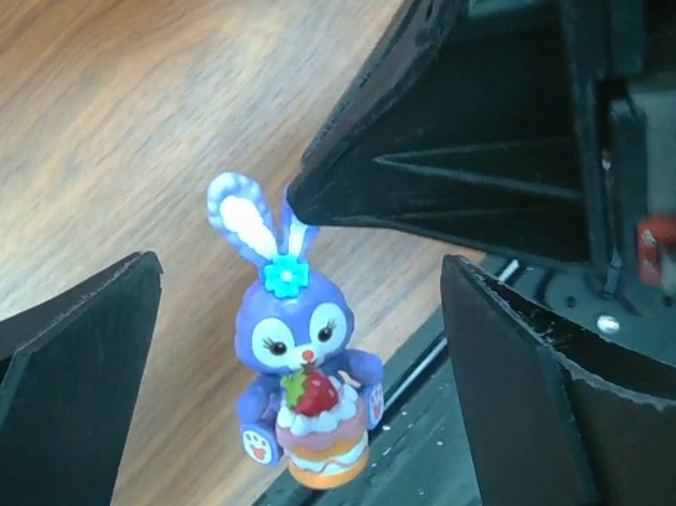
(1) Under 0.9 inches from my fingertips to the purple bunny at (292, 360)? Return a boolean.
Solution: False
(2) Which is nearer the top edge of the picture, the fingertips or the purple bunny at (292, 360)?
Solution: The fingertips
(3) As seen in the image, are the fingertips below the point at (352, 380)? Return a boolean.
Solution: False
